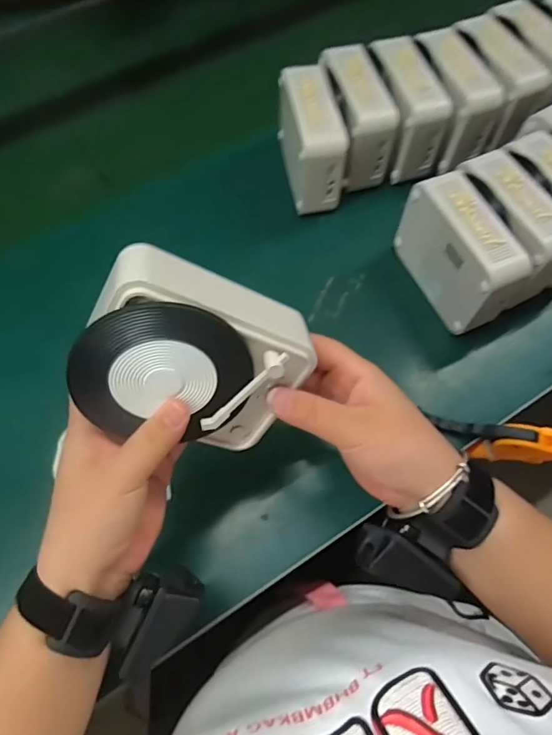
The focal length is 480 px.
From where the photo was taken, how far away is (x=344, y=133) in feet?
1.52

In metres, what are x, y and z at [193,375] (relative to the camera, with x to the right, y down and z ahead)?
(-0.048, 0.005, 0.276)

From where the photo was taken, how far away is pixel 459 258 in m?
0.42

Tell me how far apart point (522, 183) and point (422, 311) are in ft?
0.47

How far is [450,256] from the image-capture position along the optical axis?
0.43 metres

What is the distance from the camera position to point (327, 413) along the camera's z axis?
0.963 feet

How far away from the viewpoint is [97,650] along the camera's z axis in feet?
0.93

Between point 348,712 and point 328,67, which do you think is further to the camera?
point 328,67

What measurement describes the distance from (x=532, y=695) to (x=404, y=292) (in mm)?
357

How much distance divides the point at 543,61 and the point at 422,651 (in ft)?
1.84

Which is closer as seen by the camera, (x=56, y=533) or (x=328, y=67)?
(x=56, y=533)

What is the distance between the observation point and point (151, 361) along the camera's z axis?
10.54 inches

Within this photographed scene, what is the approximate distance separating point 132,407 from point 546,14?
60.1 centimetres

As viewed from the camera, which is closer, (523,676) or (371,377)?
(523,676)

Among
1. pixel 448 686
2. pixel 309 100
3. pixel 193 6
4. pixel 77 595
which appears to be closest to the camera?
pixel 448 686

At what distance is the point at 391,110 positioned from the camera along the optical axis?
0.48 m

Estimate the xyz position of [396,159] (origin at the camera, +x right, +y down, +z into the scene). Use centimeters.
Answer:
(13.1, -22.7, 52.2)

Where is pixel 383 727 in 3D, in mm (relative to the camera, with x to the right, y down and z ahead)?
(53, 178, 236)

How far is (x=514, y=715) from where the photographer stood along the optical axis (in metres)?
0.22

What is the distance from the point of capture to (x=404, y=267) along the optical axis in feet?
1.68

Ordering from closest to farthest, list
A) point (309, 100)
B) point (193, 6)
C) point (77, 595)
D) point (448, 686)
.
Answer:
1. point (448, 686)
2. point (77, 595)
3. point (309, 100)
4. point (193, 6)

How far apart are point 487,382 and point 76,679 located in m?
0.41

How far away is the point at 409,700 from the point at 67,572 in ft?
0.64
